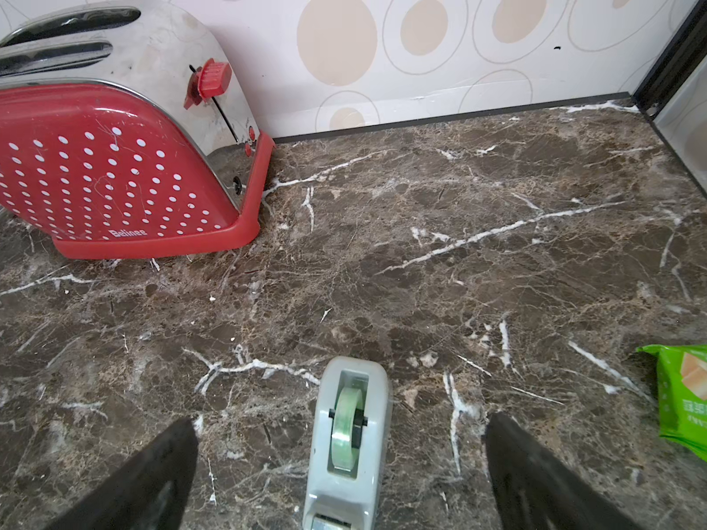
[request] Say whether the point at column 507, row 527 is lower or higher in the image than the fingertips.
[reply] Lower
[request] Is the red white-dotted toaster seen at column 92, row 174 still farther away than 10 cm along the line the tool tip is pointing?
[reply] Yes
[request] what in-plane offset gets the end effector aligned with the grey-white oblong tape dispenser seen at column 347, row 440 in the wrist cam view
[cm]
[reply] Right: 0.4 cm, then down: 10.4 cm
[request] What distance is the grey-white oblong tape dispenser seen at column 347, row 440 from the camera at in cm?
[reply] Around 20.3 cm
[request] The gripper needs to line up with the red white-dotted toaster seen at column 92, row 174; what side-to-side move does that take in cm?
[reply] Left: 22.8 cm
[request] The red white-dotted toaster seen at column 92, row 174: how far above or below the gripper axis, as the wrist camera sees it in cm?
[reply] Up: 3.5 cm
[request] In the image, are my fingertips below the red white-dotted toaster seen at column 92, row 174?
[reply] Yes
